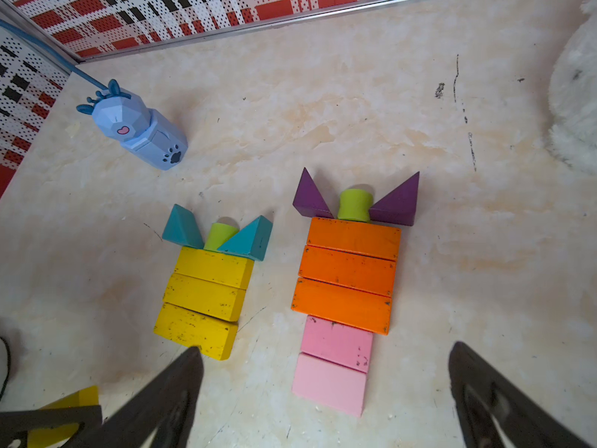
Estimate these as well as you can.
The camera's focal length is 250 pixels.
Question: How much more must the gripper move forward for its fingers to be level with the pink bar at pixel (337,342) (m)? Round it. Leave out the unit.
Answer: 0.09

Question: After going 0.09 metres forward, am I still short of the small yellow block at pixel (213,266)? Reply YES or NO.
Answer: YES.

Question: For alignment with the small yellow block at pixel (213,266), what lateral step should the arm take (m)? Round it. Leave out the unit. Use signs: + is right.
Answer: -0.12

Question: In order to align with the pink bar at pixel (337,342), should the arm translate left or right?
Answer: right

